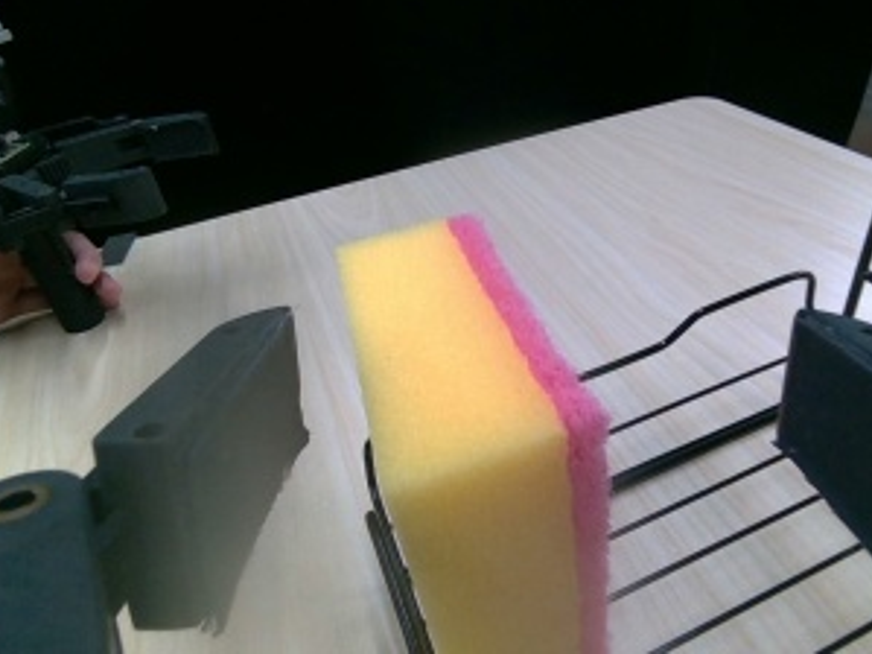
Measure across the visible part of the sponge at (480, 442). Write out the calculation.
Actual size: about 3.1 cm
Opposite edges: (373, 462), (609, 420)
Apparent size = sqrt((609 - 373)^2 + (462 - 420)^2) = 240 px
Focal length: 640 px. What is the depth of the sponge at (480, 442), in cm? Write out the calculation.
Depth = focal length * actual size / apparent size = 640 * 3.1 / 240 = 8.3 cm
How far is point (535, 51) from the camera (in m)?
0.85
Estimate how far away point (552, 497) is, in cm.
8.2
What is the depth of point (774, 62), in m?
1.01
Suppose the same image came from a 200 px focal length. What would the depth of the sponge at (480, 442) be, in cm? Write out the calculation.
Depth = focal length * actual size / apparent size = 200 * 3.1 / 240 = 2.6 cm
